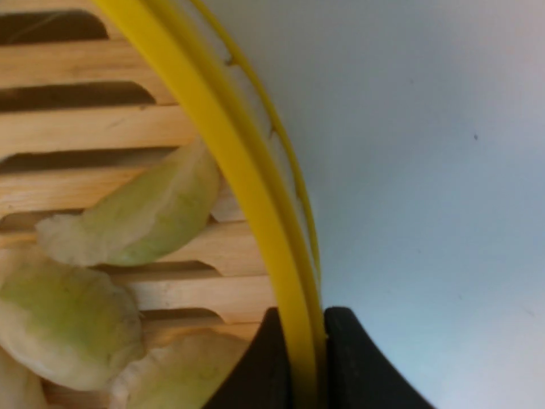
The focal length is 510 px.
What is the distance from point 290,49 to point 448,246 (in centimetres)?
7.8

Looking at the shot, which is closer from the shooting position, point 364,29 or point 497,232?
point 364,29

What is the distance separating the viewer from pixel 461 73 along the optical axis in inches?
5.59

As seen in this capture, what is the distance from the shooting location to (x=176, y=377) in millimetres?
124

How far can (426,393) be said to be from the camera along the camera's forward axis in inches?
7.19

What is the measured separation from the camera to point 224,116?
0.072 m

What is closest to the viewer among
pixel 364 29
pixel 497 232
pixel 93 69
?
pixel 93 69

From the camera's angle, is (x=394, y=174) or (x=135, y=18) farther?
(x=394, y=174)

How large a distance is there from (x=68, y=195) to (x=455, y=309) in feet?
0.407

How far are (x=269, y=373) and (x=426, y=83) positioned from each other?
95 mm

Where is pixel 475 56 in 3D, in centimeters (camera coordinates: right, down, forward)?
(5.5, -4.0, 14.0)

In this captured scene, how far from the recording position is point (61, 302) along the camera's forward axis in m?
0.124

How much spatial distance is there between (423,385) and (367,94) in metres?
0.106

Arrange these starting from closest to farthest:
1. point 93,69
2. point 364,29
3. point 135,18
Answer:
1. point 135,18
2. point 93,69
3. point 364,29

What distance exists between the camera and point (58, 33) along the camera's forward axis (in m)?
0.113

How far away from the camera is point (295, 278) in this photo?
0.262 ft

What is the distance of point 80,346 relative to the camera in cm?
12.3

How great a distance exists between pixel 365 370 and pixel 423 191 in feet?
0.268

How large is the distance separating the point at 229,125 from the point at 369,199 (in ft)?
0.299

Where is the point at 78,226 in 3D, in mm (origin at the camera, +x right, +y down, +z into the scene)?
(-45, 5, 122)

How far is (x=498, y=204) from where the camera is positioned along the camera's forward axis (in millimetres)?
156

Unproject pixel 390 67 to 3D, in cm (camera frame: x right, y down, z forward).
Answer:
(3.2, -3.8, 14.2)

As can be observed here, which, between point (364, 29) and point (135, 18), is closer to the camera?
point (135, 18)
